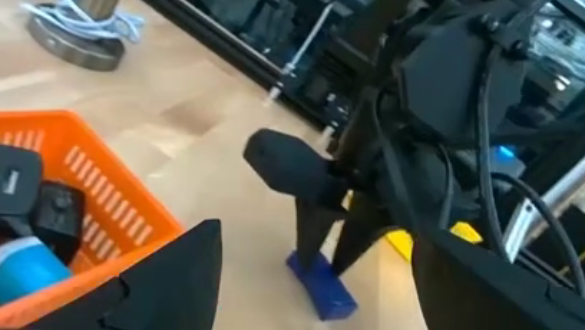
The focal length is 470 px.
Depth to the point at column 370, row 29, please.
66.5 cm.
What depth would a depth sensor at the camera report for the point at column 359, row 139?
33.4 cm.
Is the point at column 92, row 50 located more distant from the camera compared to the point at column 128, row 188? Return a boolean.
True
